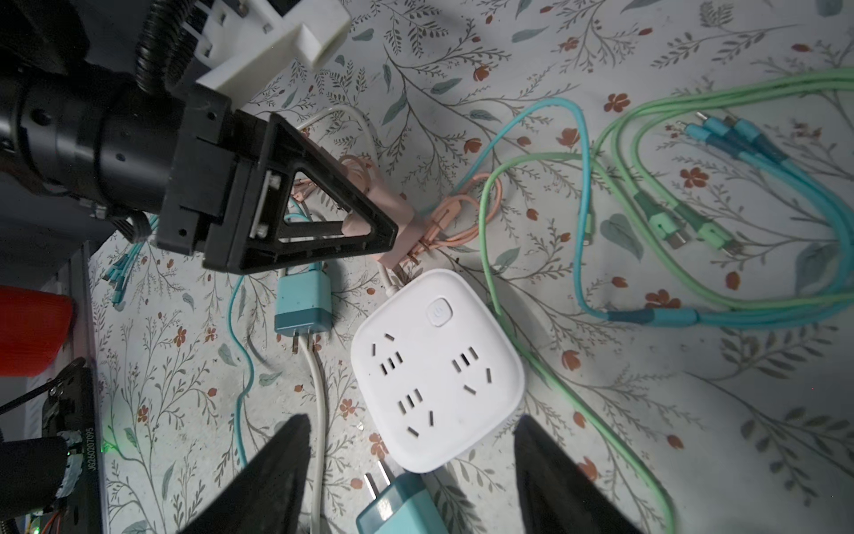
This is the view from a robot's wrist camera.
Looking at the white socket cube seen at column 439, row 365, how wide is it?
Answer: Somewhere near 97 mm.
